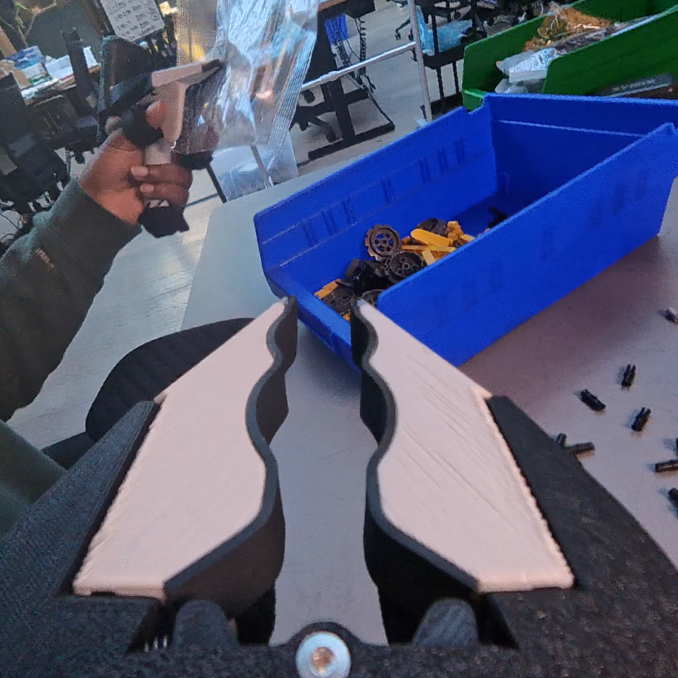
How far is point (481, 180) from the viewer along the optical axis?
53.4cm

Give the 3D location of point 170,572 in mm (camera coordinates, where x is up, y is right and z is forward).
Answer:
(-31, -23, 63)

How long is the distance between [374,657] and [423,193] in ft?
1.640

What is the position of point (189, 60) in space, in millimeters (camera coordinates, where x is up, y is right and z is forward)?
(247, -133, 430)

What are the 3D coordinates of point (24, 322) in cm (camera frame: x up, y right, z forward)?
(1.6, -31.5, 47.3)

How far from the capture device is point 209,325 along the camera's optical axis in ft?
1.572

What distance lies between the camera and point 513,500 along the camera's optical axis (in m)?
0.075

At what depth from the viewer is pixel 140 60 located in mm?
509

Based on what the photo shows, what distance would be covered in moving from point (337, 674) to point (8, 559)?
0.155 ft

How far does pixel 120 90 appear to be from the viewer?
438 mm

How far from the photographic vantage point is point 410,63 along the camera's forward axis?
4.151 m

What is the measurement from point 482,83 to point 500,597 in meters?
0.797

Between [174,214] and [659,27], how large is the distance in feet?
1.801

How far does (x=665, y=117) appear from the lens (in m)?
0.367

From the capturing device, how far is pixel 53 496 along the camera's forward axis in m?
0.073

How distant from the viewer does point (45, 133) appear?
350.1cm
